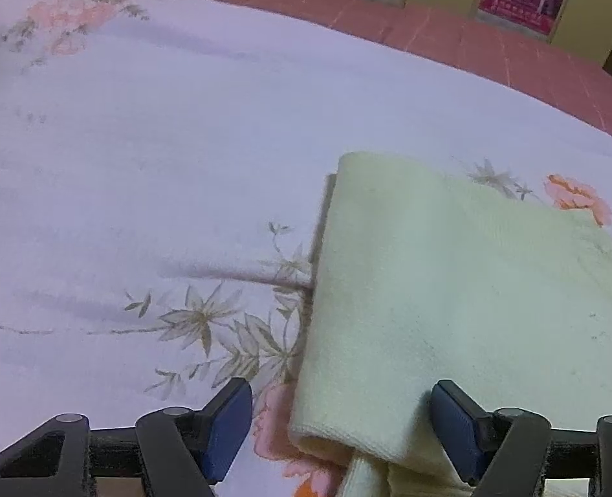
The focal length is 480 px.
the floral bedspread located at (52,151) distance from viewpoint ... 231 millimetres
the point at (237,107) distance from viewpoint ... 288 millimetres
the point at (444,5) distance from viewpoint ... 2165 millimetres
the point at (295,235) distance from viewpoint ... 218 millimetres
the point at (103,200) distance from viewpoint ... 211 millimetres
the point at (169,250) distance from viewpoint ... 198 millimetres
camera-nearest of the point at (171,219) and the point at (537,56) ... the point at (171,219)
